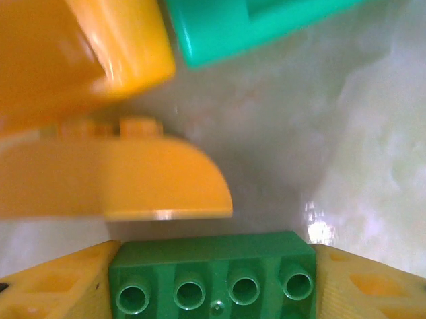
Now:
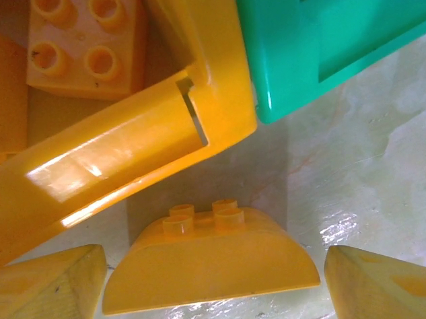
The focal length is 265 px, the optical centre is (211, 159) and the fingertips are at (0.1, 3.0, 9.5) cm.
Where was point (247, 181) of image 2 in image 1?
[182, 109]
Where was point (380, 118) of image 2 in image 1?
[339, 56]
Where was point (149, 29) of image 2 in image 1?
out of view
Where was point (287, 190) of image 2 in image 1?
[226, 124]
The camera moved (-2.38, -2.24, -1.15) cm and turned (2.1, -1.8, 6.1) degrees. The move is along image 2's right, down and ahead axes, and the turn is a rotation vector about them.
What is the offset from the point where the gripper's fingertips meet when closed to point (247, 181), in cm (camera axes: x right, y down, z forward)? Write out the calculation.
Same point in image 1: (182, 109)
Lens distortion: small
Corrected for the turn = (182, 109) rotated by (-2.1, 1.8, -6.1) degrees = (186, 122)
Parallax in x = 186 − 247 = -61 px
Pixels from centre = 186 − 211 = -25 px
Depth = (focal length × move right − pixels from centre × move ahead) ÷ parallax = (265 × (-2.38) − (-25) × (-1.15)) ÷ (-61) = (-630.7 − 28.75) ÷ (-61) = -659.45 ÷ (-61) = 10.8 cm
Right of the camera = (x − centre x) × depth ÷ focal length = (247 − 211) × 10.8 ÷ 265 = 1.5 cm
Down from the camera = (y − centre y) × depth ÷ focal length = (181 − 159) × 10.8 ÷ 265 = 0.9 cm
From the fingertips = (right, down, depth) − fingertips = (1.5, 0.9, 10.8) − (0.1, 3.0, 9.5) = (1.4, -2.1, 1.3) cm
Between the fingers? no
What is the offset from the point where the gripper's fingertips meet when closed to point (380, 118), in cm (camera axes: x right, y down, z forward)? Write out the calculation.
Same point in image 1: (339, 56)
Lens distortion: small
Corrected for the turn = (339, 56) rotated by (-2.1, 1.8, -6.1) degrees = (336, 52)
Parallax in y = 52 − 118 = -66 px
Pixels from centre = 52 − 159 = -107 px
Depth = (focal length × move down − pixels from centre × move ahead) ÷ parallax = (265 × (-2.24) − (-107) × (-1.15)) ÷ (-66) = (-593.6 − 123.05) ÷ (-66) = -716.65 ÷ (-66) = 10.9 cm
Right of the camera = (x − centre x) × depth ÷ focal length = (380 − 211) × 10.9 ÷ 265 = 7.0 cm
Down from the camera = (y − centre y) × depth ÷ focal length = (118 − 159) × 10.9 ÷ 265 = -1.7 cm
From the fingertips = (right, down, depth) − fingertips = (7.0, -1.7, 10.9) − (0.1, 3.0, 9.5) = (6.9, -4.7, 1.4) cm
Between the fingers? no
